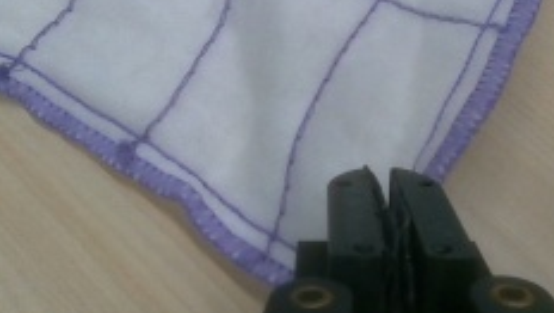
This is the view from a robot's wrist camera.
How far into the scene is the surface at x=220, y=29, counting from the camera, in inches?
Looks like 6 in.
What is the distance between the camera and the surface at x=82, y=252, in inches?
Approximately 5 in.
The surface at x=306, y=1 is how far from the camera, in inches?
Looks like 6 in.
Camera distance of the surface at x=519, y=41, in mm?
Around 153 mm.
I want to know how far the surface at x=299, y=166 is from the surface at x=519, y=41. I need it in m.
I'd say 0.08 m.
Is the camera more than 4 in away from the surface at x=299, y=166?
Yes
